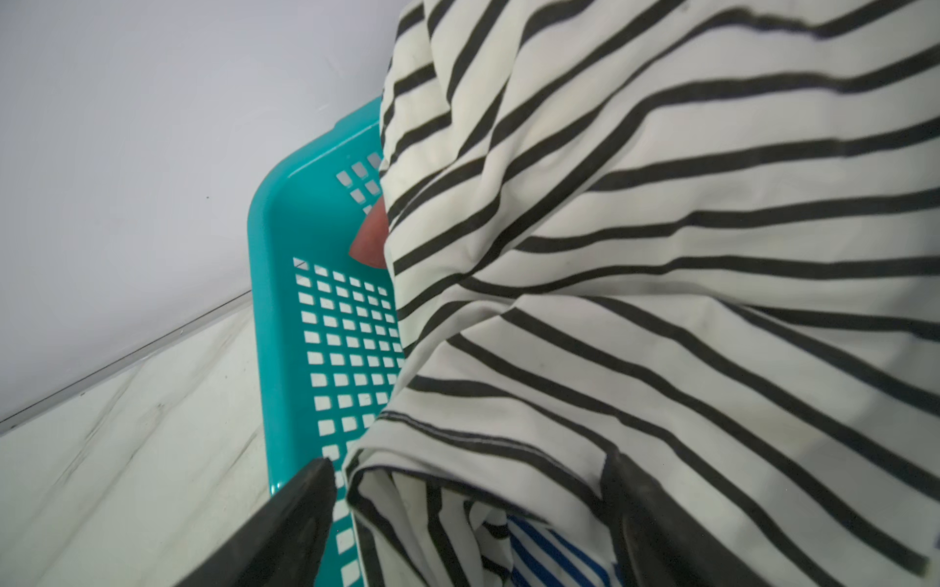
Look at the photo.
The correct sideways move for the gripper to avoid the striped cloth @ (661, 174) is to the left.
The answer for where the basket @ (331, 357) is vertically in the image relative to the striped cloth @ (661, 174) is down.
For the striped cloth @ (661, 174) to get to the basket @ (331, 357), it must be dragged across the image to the left.
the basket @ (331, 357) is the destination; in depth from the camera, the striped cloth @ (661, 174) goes farther
